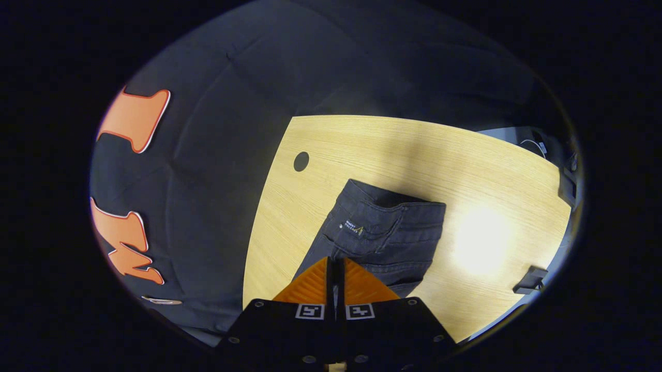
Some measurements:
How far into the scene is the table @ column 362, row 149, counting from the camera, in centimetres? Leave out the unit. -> 32.5
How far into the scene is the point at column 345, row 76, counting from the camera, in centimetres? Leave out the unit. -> 46.7
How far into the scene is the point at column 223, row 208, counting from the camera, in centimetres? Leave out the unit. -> 39.2
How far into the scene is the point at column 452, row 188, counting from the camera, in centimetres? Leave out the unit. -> 20.8
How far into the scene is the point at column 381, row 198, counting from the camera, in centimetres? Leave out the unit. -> 27.4
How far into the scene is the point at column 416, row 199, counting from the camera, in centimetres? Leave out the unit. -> 24.0
